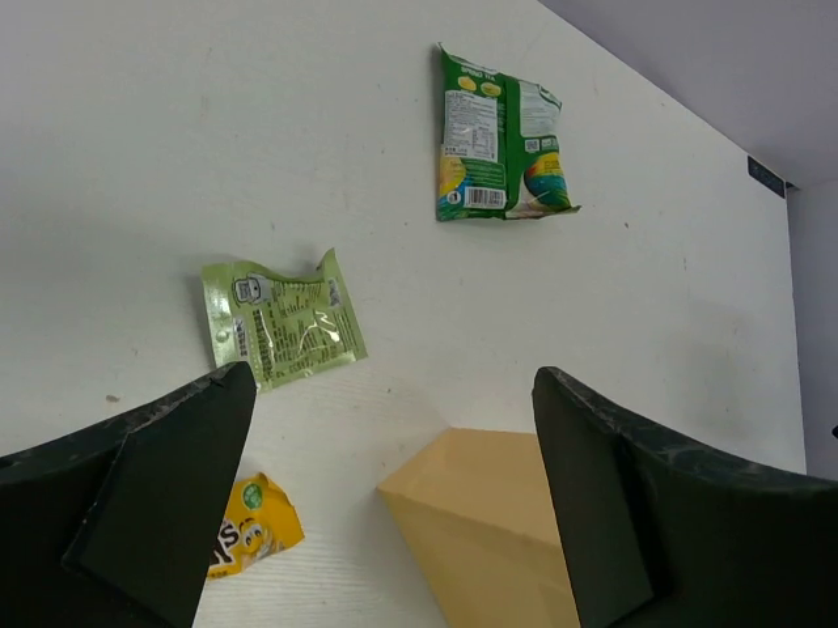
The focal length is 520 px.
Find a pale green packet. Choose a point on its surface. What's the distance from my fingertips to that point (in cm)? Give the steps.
Where the fingertips would meet: pixel (390, 376), depth ≈ 14.9 cm
Pale green packet: pixel (292, 326), depth ≈ 35.0 cm
Ahead = object depth − fingertip depth = 35.0 − 14.9 = 20.1 cm
Right of the fingertips ≈ -7.4 cm
Down from the fingertips ≈ -1.2 cm
Distance = √(ahead² + right² + down²) = √(20.1² + (-7.4)² + (-1.2)²) = 21.5 cm
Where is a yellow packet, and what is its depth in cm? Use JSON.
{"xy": [259, 526], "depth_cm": 30.5}
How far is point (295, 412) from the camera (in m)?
0.356
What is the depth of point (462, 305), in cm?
44.4
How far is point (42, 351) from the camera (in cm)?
28.8
